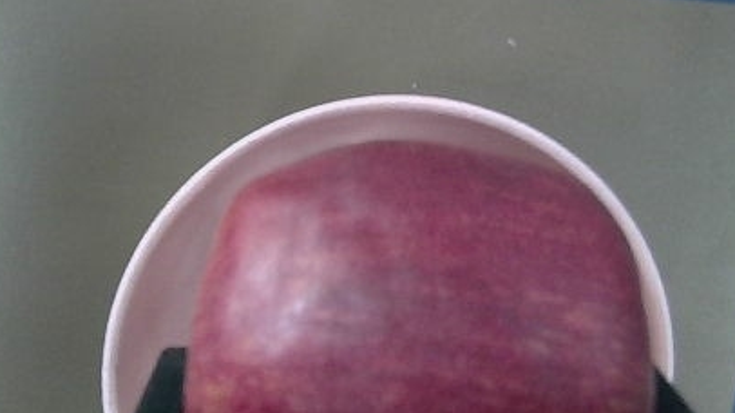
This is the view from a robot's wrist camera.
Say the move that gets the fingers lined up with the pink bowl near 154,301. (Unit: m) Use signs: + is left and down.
[0.050, -0.011]

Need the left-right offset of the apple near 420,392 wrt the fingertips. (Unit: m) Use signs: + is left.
-0.001

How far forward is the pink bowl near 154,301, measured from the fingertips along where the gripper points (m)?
0.018

